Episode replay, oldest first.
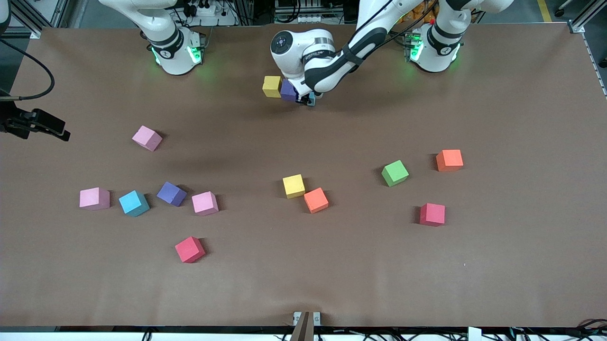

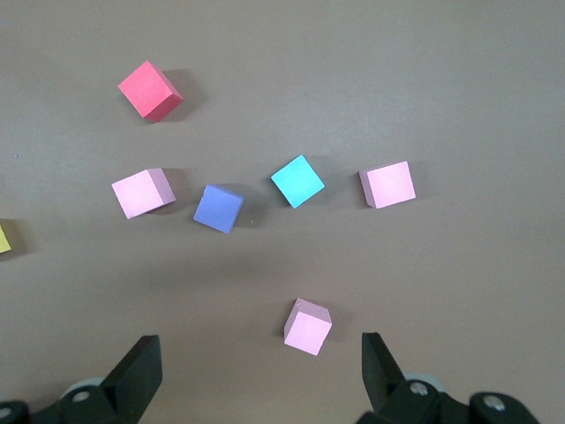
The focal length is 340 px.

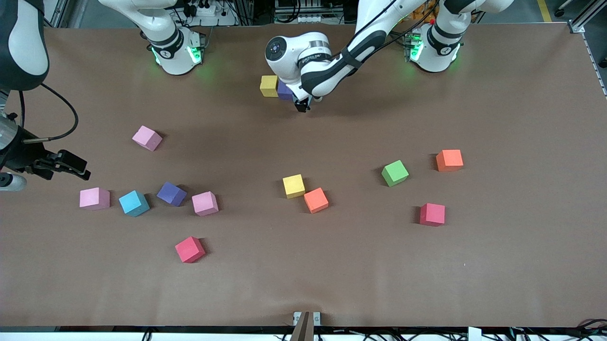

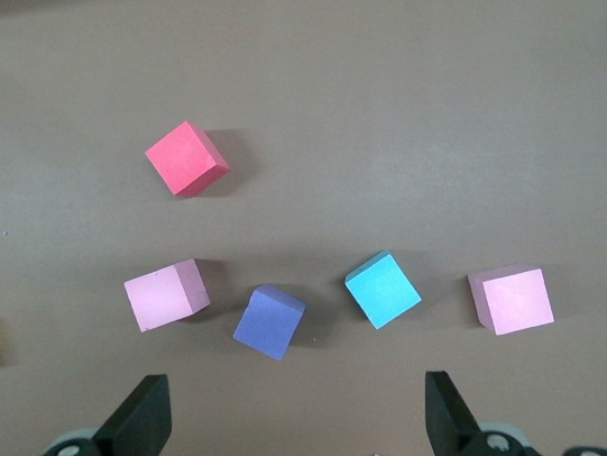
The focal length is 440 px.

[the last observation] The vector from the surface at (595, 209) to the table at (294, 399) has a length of 17 inches.
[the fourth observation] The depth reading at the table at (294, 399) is 21 inches.
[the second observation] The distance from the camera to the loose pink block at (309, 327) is 22 inches.
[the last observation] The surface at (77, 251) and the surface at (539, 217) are 22 inches apart.
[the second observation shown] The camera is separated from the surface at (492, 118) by 22 inches.
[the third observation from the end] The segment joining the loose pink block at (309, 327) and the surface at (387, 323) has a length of 6 inches.
